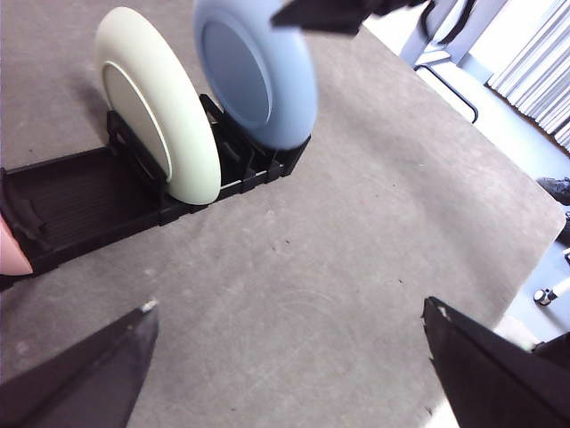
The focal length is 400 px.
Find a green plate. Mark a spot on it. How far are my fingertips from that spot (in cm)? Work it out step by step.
Where the fingertips would meet: pixel (295, 311), depth ≈ 12.3 cm
Green plate: pixel (159, 106), depth ≈ 32.7 cm
Ahead = object depth - fingertip depth = 32.7 - 12.3 = 20.4 cm
Right of the fingertips ≈ -10.7 cm
Down from the fingertips ≈ -11.7 cm
Distance = √(ahead² + right² + down²) = √(20.4² + (-10.7)² + (-11.7)²) = 25.8 cm
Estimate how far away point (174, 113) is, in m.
0.33
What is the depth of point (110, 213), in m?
0.44
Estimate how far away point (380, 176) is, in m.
0.67
